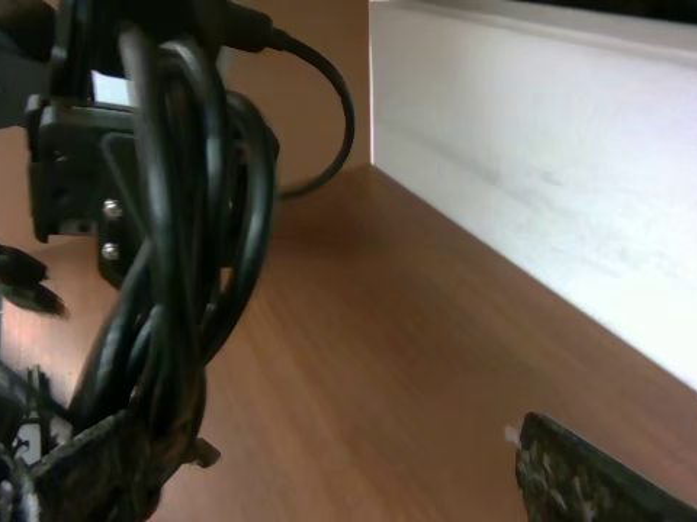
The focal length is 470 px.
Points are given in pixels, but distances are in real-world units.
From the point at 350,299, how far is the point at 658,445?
1.446 feet

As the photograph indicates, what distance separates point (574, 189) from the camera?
0.679m

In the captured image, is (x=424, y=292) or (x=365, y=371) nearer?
(x=365, y=371)

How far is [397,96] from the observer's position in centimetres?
99.5

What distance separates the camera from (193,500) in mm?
500

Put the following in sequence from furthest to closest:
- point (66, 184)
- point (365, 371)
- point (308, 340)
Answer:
point (308, 340) → point (365, 371) → point (66, 184)

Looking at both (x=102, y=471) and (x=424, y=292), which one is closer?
(x=102, y=471)

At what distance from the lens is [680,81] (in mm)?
518

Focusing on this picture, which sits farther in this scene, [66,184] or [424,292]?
[424,292]

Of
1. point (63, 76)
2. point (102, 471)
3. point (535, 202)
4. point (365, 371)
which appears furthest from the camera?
point (535, 202)

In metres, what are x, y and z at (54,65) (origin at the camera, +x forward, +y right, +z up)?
(0.223, -0.142, 0.095)

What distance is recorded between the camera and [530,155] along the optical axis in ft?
2.397

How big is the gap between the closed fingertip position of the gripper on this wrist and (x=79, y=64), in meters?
0.229

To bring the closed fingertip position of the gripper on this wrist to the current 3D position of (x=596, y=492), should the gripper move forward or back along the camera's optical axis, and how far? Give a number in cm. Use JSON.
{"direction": "back", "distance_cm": 2.7}

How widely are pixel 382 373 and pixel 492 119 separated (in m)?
0.452

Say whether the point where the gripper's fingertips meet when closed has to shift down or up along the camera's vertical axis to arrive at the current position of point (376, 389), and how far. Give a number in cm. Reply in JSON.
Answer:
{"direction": "down", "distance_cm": 13.3}

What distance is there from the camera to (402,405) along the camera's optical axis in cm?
59.5

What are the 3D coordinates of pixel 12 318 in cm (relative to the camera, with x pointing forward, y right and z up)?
(74.1, -54.0, -9.2)

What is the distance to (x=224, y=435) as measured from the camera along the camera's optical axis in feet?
1.848

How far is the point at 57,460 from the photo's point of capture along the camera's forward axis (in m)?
0.067

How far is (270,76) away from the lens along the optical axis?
0.935m

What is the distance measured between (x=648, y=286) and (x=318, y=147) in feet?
2.319

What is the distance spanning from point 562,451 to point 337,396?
21.78 inches

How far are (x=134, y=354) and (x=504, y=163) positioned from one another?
0.770 metres

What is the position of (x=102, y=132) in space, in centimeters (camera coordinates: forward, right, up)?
(17.2, -9.1, 4.8)

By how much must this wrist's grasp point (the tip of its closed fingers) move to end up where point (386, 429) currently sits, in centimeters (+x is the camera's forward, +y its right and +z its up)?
(47.3, 4.8, -16.9)

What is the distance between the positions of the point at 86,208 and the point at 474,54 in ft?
2.404
